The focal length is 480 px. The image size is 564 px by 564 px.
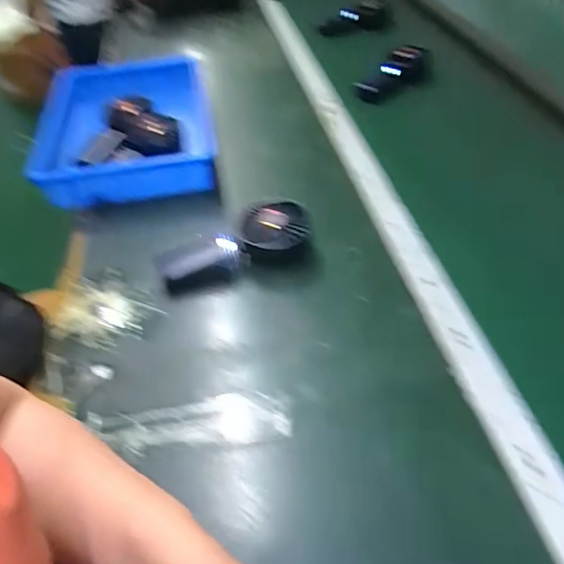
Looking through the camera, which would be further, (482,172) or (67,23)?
(67,23)

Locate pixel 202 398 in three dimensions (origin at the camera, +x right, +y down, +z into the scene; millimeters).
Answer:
(-75, 111, 457)

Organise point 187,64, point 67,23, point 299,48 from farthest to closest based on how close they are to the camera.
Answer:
1. point 67,23
2. point 299,48
3. point 187,64

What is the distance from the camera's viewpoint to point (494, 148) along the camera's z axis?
1.017m

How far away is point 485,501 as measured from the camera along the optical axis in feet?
1.289

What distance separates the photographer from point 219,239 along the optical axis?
57.5 centimetres

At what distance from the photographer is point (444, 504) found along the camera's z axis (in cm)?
40.2

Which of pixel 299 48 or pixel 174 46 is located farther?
pixel 174 46

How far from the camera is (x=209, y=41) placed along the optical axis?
1214 mm

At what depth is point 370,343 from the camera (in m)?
0.485

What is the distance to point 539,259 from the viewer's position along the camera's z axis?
3.837ft

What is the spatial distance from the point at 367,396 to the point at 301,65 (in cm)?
95.7

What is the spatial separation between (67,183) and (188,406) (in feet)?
1.360

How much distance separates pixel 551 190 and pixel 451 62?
361 mm

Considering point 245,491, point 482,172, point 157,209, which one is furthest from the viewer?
point 482,172

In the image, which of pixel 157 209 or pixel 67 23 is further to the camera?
pixel 67 23

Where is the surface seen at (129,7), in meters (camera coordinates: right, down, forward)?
(-0.442, -0.796, 1.401)

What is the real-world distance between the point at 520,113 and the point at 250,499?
0.877 m

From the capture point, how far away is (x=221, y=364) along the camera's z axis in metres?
0.484

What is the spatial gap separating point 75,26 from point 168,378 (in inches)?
62.28

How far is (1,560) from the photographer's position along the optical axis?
8.94 inches

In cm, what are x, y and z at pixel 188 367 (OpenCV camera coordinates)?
(-9.3, 8.5, 48.1)

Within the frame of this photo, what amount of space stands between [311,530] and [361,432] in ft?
0.303
